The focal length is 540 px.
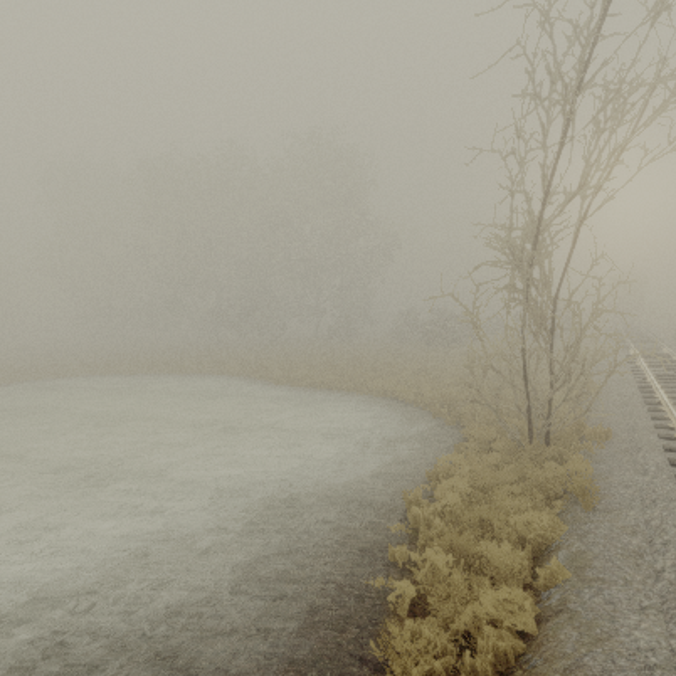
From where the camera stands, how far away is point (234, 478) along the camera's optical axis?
483 inches

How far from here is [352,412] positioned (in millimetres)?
18985

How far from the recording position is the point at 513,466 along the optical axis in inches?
419

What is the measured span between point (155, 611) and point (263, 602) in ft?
4.61

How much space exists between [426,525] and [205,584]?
360cm

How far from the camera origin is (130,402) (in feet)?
77.4

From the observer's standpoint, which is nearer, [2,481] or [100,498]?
[100,498]

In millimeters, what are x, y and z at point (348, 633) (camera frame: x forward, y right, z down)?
(6029, 128, 3495)

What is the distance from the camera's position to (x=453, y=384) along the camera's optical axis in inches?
797

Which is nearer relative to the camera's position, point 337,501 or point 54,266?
point 337,501

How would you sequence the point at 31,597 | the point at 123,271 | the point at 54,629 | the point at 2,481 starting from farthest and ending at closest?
1. the point at 123,271
2. the point at 2,481
3. the point at 31,597
4. the point at 54,629

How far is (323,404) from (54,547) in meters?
12.6

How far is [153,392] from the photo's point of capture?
85.4ft

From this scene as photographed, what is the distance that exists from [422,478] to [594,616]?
6.27 meters

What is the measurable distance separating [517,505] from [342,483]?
4167 mm

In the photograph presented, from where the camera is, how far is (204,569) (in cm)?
789

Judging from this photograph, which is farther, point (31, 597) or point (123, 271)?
point (123, 271)

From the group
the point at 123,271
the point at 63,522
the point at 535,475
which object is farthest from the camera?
the point at 123,271
